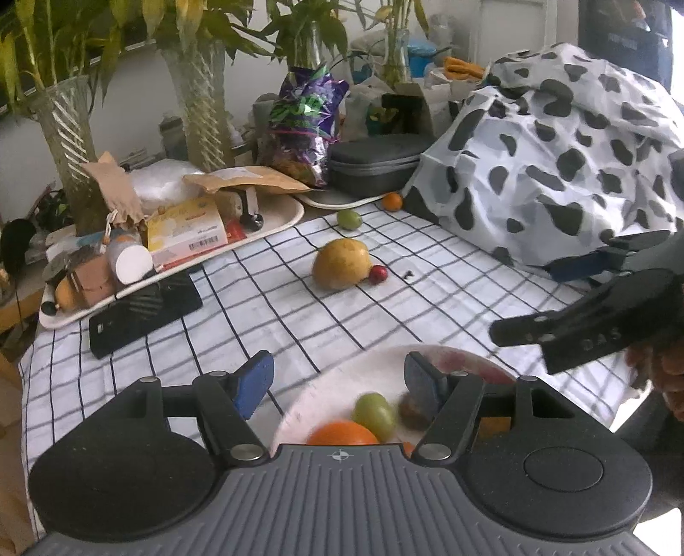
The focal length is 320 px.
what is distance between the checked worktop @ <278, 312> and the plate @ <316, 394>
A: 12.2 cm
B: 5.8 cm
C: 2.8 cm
A
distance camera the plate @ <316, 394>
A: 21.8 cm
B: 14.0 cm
A
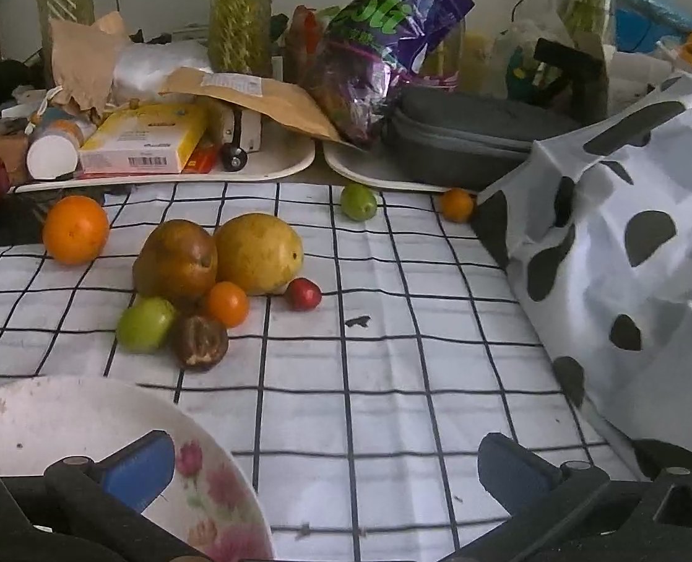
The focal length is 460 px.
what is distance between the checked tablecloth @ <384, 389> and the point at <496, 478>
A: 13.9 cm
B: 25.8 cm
A
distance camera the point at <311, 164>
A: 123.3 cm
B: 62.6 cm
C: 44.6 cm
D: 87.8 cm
C
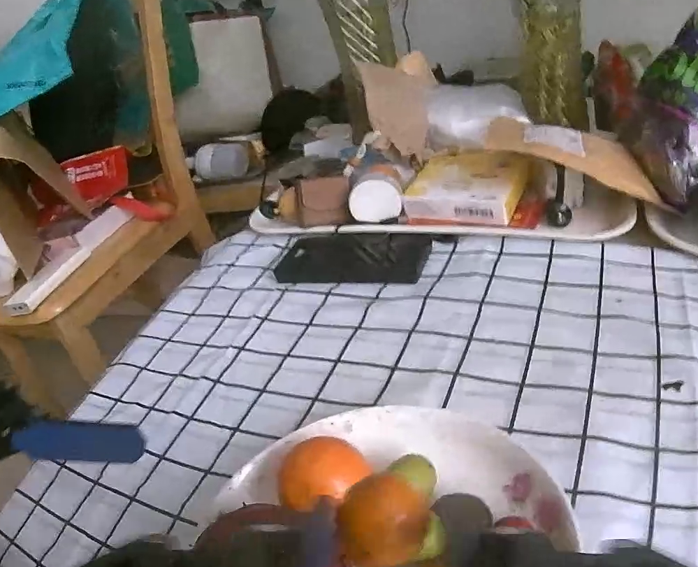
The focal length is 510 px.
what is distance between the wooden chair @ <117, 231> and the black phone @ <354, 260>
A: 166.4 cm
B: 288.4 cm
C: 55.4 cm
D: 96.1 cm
C
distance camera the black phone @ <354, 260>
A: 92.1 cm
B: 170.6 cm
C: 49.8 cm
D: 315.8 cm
C
